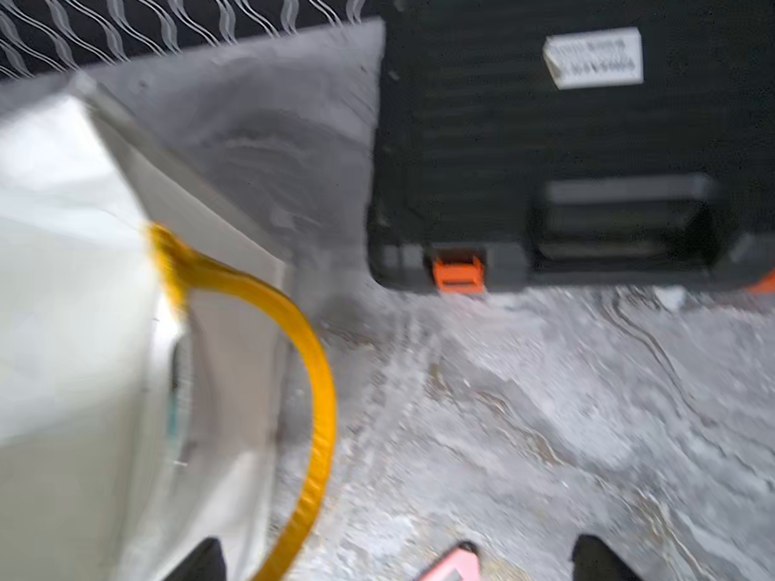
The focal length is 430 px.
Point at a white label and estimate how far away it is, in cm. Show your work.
Position in the image: (590, 60)
Edge pixels: (546, 62), (642, 55)
Apparent size = sqrt((642 - 546)^2 + (62 - 55)^2) = 96 px
Physical size ≈ 7.0 cm
Distance = focal length * physical size / apparent size = 430 * 7.0 / 96 = 31.4 cm
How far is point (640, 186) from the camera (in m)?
0.30
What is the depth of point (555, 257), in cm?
32.1
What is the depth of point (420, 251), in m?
0.32
